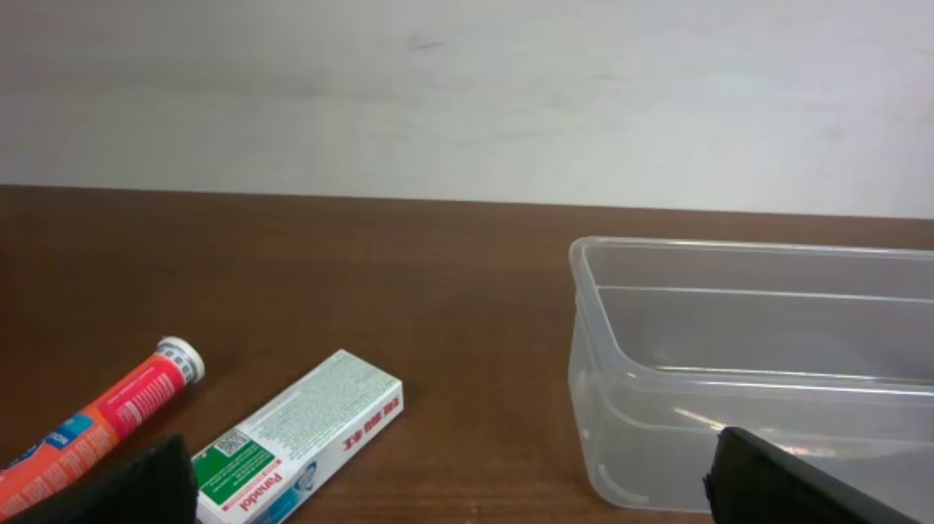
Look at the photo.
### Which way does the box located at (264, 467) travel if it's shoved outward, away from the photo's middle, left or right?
left

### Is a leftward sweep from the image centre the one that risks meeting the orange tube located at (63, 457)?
yes

